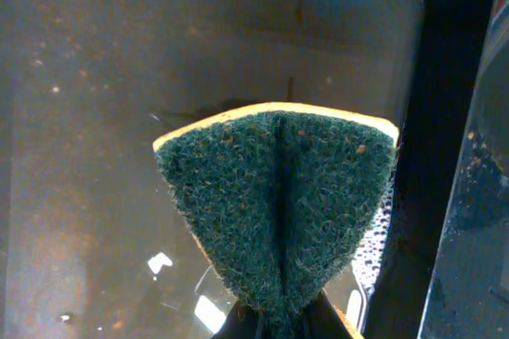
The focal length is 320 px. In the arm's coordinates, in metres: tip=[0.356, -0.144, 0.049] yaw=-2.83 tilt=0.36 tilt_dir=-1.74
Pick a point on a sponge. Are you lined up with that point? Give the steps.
Sponge: pixel (280, 196)
Spot straight below the gripper: (279, 290)
Error right in the image ≈ -0.003 m
Error up in the image ≈ 0.032 m
Image right, in the arm's axes = (cos(yaw), sin(yaw)) = (cos(-2.83), sin(-2.83)) = (-0.952, -0.307)
Image up, in the arm's axes = (-sin(yaw), cos(yaw)) = (0.307, -0.952)
Move = error right × image right + error up × image up = -0.003 × (-0.952, -0.307) + 0.032 × (0.307, -0.952) = (0.013, -0.030) m
New position = tip + move = (0.356, -0.144) + (0.013, -0.030) = (0.369, -0.174) m
Distance to move = √(0.013² + (-0.030)²) = 0.033 m
Lined up (within 0.02 m)? 0.033 ≥ 0.02, so no
